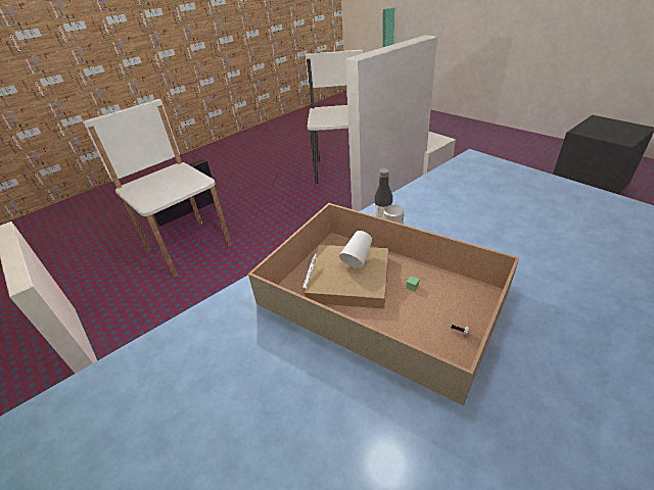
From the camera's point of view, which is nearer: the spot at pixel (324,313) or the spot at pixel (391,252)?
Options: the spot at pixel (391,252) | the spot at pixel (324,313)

the spot at pixel (324,313)

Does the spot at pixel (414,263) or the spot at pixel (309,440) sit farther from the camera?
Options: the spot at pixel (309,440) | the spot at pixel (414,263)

the spot at pixel (414,263)

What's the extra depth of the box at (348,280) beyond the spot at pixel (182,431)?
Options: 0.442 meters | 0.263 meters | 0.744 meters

0.263 meters

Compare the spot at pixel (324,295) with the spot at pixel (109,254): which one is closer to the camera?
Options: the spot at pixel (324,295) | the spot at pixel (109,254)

the spot at pixel (324,295)

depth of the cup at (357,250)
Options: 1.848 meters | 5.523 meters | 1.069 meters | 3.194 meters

1.069 meters

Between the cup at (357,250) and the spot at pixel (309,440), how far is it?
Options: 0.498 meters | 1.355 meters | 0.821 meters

0.498 meters

